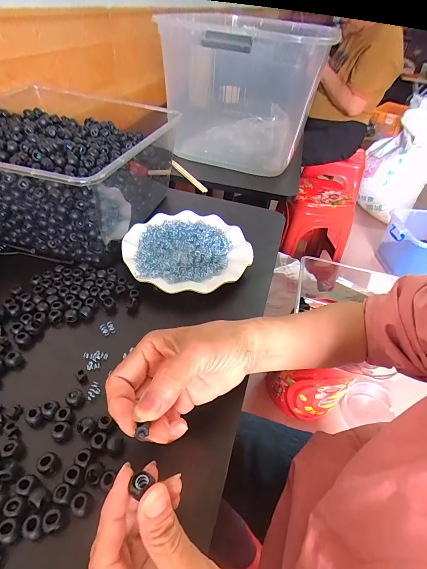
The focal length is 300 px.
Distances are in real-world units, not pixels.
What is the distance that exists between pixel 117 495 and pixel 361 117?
1754 mm

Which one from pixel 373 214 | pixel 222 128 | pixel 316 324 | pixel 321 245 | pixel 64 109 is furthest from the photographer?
pixel 373 214

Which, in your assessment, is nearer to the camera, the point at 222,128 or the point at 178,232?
the point at 178,232

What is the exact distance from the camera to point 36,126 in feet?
1.40

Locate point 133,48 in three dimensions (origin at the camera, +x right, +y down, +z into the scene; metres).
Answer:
(-0.203, -0.597, 0.764)

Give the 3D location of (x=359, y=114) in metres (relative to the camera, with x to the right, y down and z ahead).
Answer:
(0.681, -0.793, 1.404)

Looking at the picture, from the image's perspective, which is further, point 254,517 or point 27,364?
point 254,517

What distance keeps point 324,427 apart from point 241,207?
34.10 inches

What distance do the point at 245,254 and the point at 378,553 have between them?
0.34 metres

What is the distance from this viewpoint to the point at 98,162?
0.42 meters

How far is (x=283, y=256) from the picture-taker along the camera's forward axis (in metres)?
1.22

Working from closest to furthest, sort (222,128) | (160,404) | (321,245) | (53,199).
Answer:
(160,404), (53,199), (222,128), (321,245)

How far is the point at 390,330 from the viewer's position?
312 mm

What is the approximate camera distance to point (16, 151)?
1.287 feet

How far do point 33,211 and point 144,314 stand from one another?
0.636 feet

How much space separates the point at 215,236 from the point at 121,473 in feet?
1.15

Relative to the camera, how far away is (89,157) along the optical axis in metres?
0.41

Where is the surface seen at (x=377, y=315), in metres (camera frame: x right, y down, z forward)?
(0.182, 0.034, 0.335)

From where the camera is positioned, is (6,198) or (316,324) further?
(6,198)

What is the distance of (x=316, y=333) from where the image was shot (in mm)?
318

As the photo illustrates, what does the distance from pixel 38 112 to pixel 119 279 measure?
339 millimetres

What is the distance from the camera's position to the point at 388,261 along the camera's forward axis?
5.474 ft

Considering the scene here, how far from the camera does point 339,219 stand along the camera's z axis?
1.26 meters
